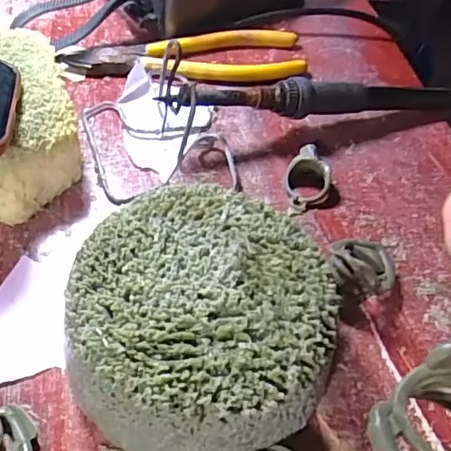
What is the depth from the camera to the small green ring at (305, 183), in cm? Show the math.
Edges: (306, 144), (306, 212)
Physical size across the view ≈ 3.6 cm
Size in pixels = 212 − 144 = 68 px
Focal length ≈ 520 px
Depth = focal length × physical size ÷ size in pixels = 520 × 3.6 ÷ 68 = 27.5 cm
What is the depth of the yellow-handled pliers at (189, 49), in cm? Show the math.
Edges: (56, 59), (305, 60)
Physical size across the view ≈ 16.7 cm
Size in pixels = √((305 − 56)² + (60 − 59)²) = 249 px
Depth = focal length × physical size ÷ size in pixels = 520 × 16.7 ÷ 249 = 34.9 cm
